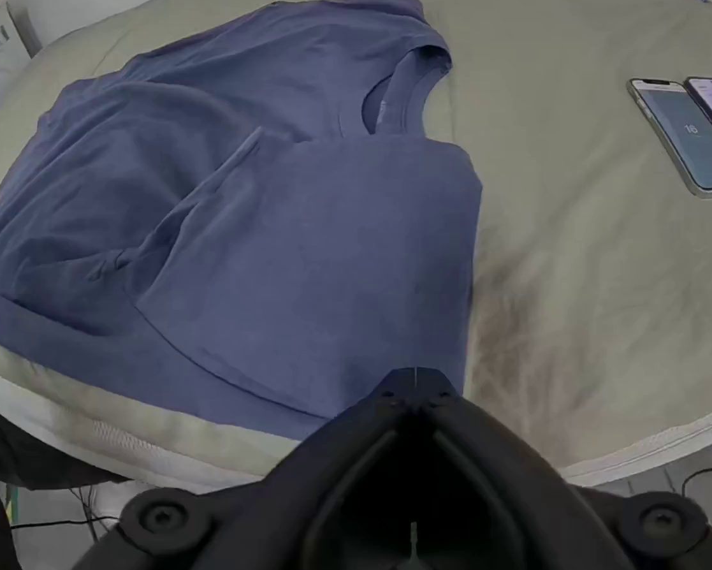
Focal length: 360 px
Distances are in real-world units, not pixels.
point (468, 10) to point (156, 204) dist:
401 mm
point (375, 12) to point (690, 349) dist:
418 mm
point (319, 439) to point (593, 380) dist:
141 mm
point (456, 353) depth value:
171 mm
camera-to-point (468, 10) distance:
332 mm
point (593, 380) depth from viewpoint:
150 mm
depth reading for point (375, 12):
318 mm
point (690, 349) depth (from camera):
138 mm
